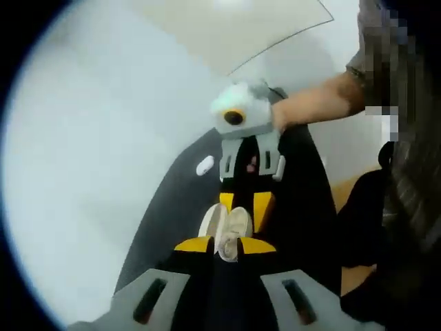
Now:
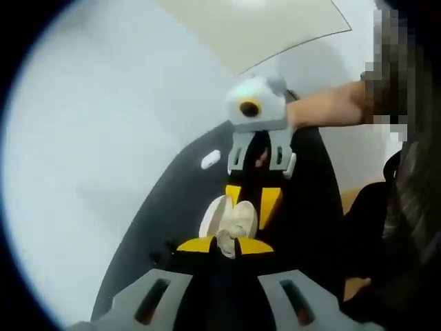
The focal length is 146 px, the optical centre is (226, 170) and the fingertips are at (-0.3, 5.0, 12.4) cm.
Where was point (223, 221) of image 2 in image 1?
[219, 228]
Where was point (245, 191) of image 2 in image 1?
[238, 197]
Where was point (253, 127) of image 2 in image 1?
[240, 134]
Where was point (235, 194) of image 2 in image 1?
[228, 201]
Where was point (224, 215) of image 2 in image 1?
[219, 222]
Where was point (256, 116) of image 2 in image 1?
[241, 123]
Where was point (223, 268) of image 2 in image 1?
[224, 268]
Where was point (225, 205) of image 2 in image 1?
[220, 212]
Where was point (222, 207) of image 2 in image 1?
[217, 214]
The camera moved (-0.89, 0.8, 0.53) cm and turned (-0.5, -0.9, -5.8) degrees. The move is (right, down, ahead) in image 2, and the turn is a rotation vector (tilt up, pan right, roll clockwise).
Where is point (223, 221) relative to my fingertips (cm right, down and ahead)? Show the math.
Same point in image 1: (219, 228)
Lens distortion: small
With the camera's turn undone = (219, 228) rotated by (0.5, 0.9, 5.8) degrees = (216, 226)
Parallax in x = 216 - 223 = -7 px, too small to triangulate
Depth by eye ≈ 14.9 cm
Right of the camera ≈ -0.3 cm
Down from the camera ≈ 5.5 cm
From the fingertips = (right, down, depth) - fingertips = (-0.3, 5.5, 14.9) - (-0.3, 5.0, 12.4) = (0.0, 0.5, 2.5) cm
Would the fingertips close on that exact spot? no
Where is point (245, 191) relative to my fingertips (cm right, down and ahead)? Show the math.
Same point in image 1: (238, 197)
Lens distortion: small
With the camera's turn undone = (238, 197) rotated by (0.5, 0.9, 5.8) degrees = (238, 197)
Parallax in x = 238 - 245 = -7 px, too small to triangulate
Depth by eye ≈ 17.4 cm
Right of the camera ≈ 2.4 cm
Down from the camera ≈ 2.6 cm
From the fingertips = (right, down, depth) - fingertips = (2.4, 2.6, 17.4) - (-0.3, 5.0, 12.4) = (2.7, -2.4, 5.0) cm
Would the fingertips close on that exact spot? no
